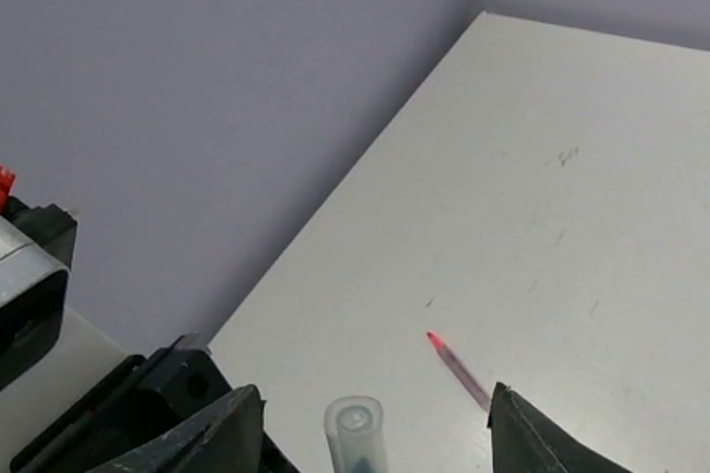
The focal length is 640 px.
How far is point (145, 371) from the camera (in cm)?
18.8
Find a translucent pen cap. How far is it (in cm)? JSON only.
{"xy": [352, 417], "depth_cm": 13.4}
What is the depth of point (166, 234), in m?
0.689
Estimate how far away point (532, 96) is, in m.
0.739
